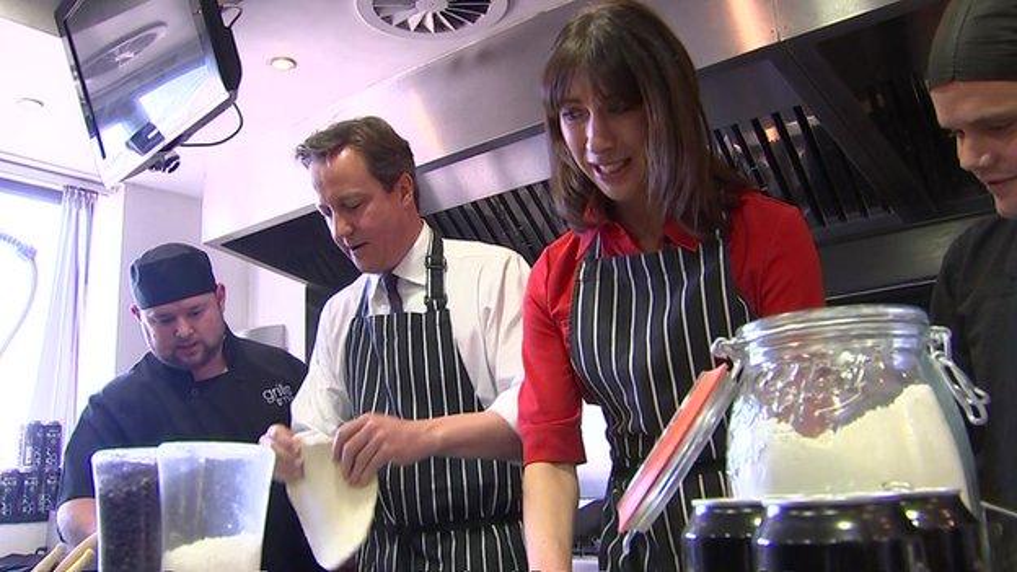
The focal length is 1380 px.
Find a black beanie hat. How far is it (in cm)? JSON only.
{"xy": [170, 274], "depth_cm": 271.6}
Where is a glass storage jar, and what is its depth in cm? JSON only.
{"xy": [848, 406], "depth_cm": 108.3}
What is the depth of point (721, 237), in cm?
159.5
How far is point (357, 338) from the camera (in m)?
2.168
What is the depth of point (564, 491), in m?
1.578
